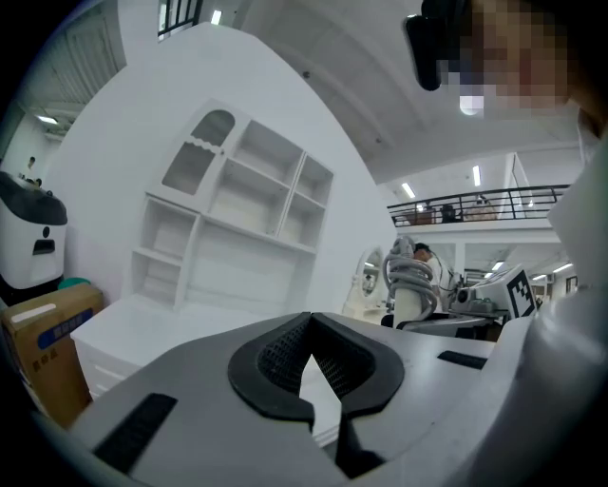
pixel 183,310 depth from viewpoint:
55.8 centimeters
pixel 213,280 z-depth:
78.6 centimeters
camera-to-pixel 264,163 distance:
95.7 centimeters
pixel 197,184 or pixel 237,159 in front:
Pixel 197,184
